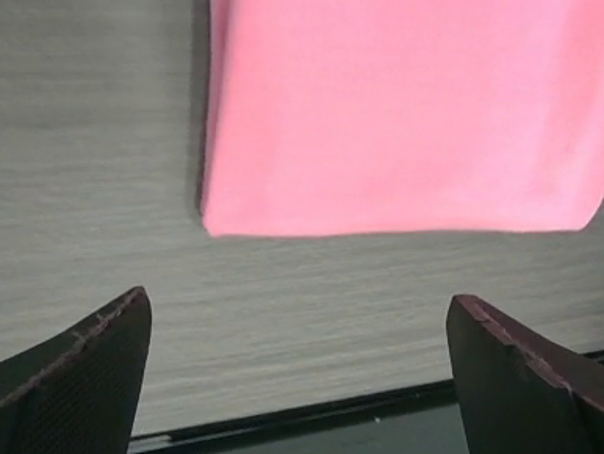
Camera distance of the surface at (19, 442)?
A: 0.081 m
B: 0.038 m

A

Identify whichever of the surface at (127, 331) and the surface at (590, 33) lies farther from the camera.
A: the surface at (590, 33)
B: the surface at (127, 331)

A

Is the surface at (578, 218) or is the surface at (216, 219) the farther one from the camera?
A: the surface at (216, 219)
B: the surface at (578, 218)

B

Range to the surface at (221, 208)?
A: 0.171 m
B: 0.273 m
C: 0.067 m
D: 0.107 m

B

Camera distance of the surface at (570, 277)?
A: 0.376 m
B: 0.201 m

A

